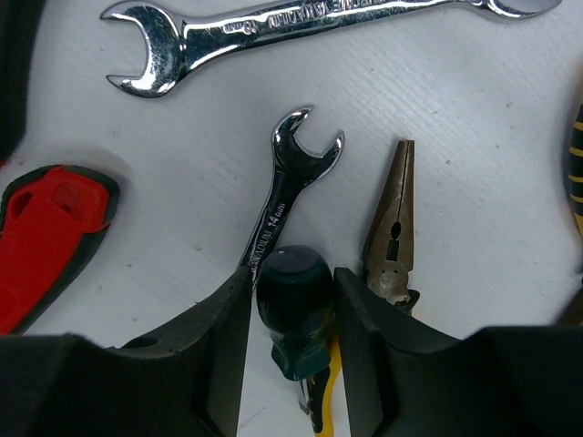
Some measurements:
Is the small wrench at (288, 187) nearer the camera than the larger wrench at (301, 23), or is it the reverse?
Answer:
larger wrench
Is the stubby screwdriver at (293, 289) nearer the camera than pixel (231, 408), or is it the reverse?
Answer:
pixel (231, 408)
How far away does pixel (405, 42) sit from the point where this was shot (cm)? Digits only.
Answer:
13.4
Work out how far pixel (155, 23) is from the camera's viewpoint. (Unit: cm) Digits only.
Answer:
13.0
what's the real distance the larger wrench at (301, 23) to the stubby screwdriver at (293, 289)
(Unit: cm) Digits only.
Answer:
9.9
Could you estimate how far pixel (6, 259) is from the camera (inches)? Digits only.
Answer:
5.9
